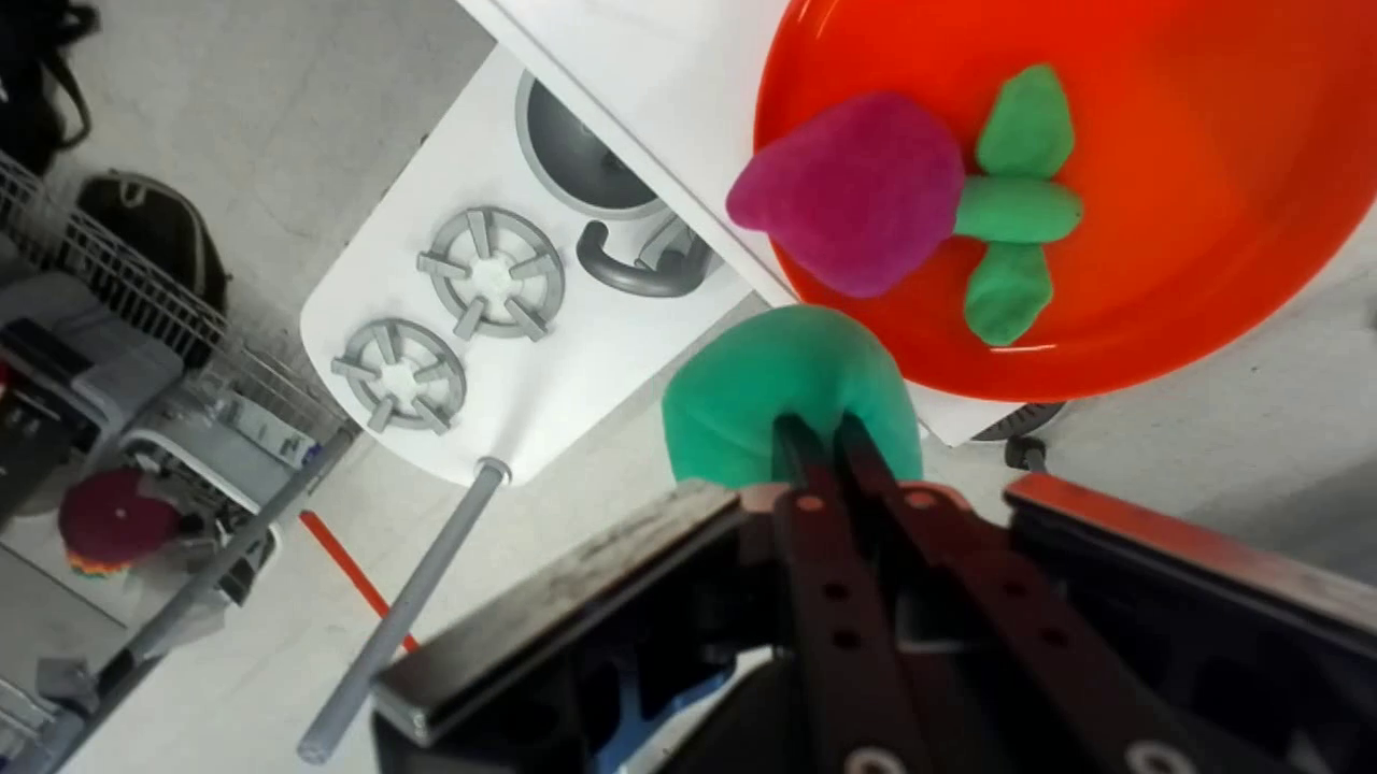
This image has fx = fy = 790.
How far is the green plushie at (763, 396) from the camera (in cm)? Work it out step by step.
Actual size ≈ 5.5 cm
Edge pixels: (663, 401), (906, 390)
Size in the image = √((906 - 663)² + (401 - 390)²) = 243 px
Distance from the camera = focal length × actual size / size in the image = 790 × 5.5 / 243 = 17.9 cm
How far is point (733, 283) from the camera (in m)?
0.706
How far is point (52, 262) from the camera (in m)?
1.264
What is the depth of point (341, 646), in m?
1.773
